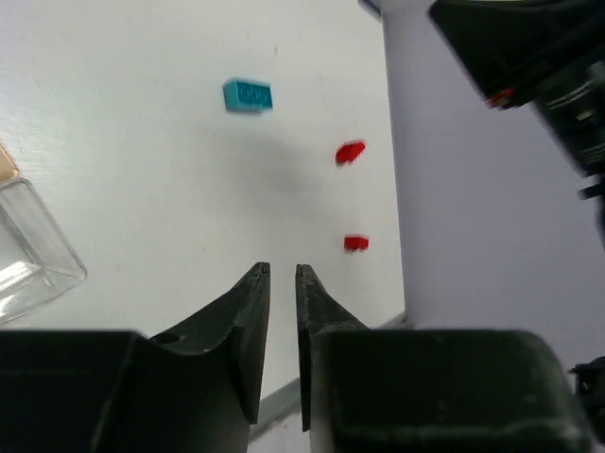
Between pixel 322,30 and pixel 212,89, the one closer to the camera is pixel 212,89.
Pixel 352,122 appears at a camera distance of 69.5 centimetres.
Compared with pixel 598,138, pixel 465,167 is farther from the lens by 52.3 centimetres.
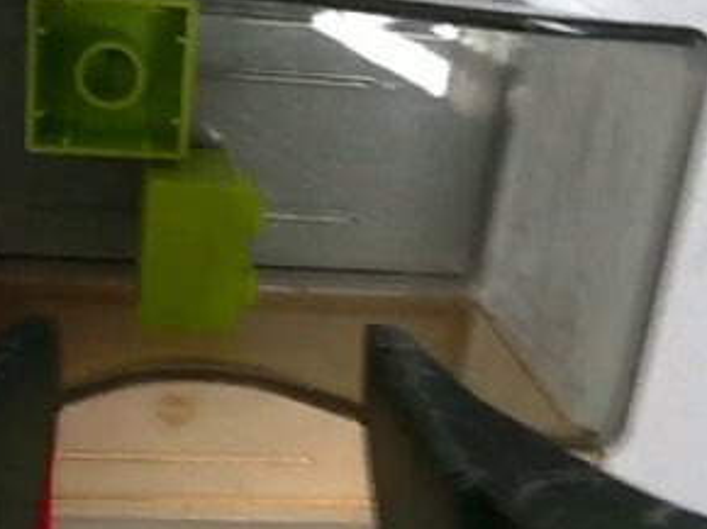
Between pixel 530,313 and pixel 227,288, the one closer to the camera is pixel 227,288.
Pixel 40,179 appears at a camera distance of 21.1 centimetres.
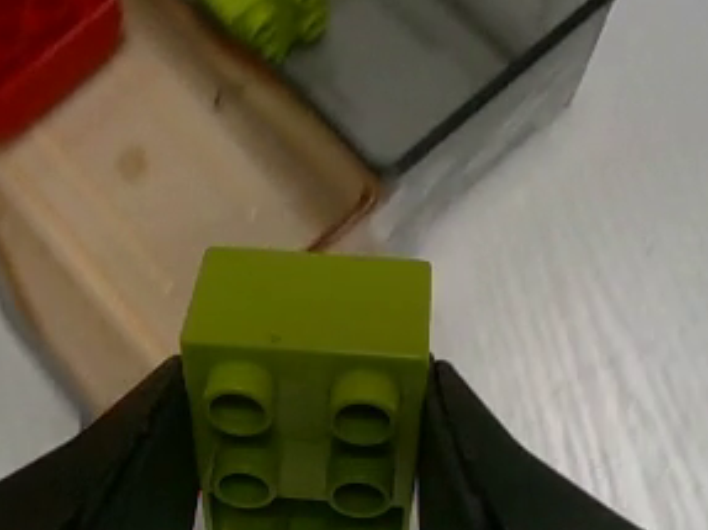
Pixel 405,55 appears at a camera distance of 29.0 centimetres.
